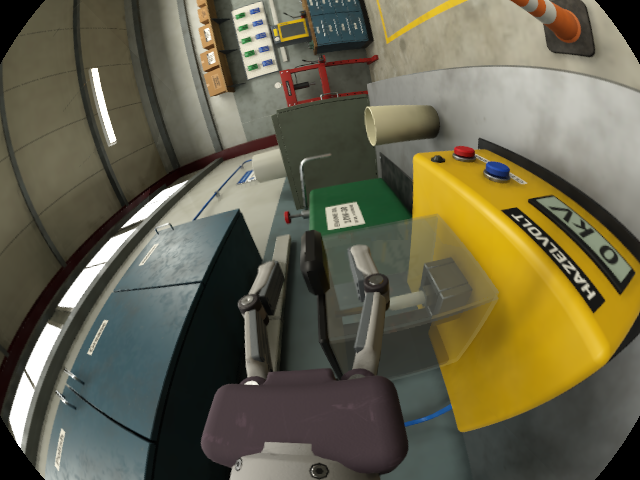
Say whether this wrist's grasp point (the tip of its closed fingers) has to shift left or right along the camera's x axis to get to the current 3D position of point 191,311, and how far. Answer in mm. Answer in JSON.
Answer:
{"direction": "left", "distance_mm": 309}

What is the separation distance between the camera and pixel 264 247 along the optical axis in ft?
3.683

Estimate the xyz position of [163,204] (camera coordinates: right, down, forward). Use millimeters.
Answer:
(-1806, -410, 2073)

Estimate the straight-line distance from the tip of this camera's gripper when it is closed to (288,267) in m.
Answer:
0.843

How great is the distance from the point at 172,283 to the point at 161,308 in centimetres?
9.6

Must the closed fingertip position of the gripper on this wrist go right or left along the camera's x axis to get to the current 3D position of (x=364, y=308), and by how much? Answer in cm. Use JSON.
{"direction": "right", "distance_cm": 2.1}

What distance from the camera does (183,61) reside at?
8.403 ft

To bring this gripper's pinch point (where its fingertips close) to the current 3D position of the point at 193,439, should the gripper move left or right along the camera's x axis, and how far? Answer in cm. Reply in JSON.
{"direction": "left", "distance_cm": 27.4}

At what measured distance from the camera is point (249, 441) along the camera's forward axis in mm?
35

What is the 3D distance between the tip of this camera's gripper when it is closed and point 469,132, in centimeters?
31.6

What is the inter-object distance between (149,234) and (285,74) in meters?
2.902

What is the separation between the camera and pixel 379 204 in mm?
641

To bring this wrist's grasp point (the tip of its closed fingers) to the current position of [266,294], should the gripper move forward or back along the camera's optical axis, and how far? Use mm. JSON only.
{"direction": "back", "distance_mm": 18}

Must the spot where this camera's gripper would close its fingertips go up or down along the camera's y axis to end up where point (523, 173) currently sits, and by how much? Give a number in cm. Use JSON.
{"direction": "up", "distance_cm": 8.8}

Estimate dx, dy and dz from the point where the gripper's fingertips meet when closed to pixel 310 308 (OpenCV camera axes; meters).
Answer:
(-0.030, 0.221, 0.626)

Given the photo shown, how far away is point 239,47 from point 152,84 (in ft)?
6.386

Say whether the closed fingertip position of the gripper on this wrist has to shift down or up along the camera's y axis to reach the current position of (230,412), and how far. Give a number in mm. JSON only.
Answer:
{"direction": "down", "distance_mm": 25}

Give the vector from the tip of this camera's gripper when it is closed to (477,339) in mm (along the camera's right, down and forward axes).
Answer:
(135, 62, 10)

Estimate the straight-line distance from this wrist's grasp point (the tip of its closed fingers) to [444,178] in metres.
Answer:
0.143

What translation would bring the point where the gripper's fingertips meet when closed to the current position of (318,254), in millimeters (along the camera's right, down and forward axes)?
(2, -13, 4)
